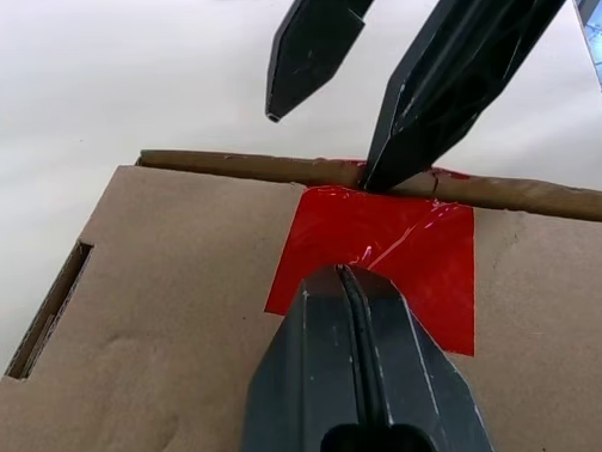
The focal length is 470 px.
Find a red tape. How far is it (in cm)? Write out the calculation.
Pixel: (411, 240)
Opposite edges: (287, 241), (474, 282)
Size in pixels = sqrt((474 - 287)**2 + (282 - 241)**2) = 191 px
Physical size ~ 4.3 cm
Distance from the camera = focal length * physical size / size in pixels = 470 * 4.3 / 191 = 10.6 cm
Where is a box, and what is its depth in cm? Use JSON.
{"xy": [106, 434], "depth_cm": 8.7}
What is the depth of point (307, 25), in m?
0.171
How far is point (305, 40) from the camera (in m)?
0.173
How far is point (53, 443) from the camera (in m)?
0.085
